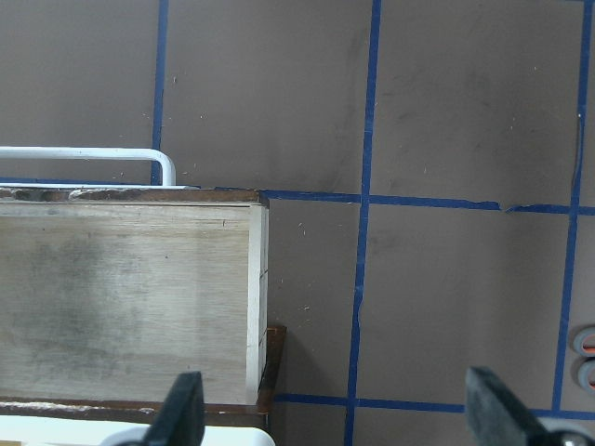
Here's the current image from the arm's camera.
**What distance is the spot at (579, 314) from the camera at, in centimeters?**
~49.4 centimeters

**The spot at (15, 247) is how far from the camera, in centimeters?**
~38.0 centimeters

**What depth would a depth sensor at the camera report for the spot at (88, 182), in centimeters?**
~50.4 centimeters

**Find the depth of the spot at (231, 339). Use centimeters.**
~37.6 centimeters

**Which sits in front relative to the camera, the spot at (204, 324) or the spot at (333, 69)?**
the spot at (204, 324)

**From the camera, how far is the spot at (218, 353), in centimeters?**
~37.6 centimeters

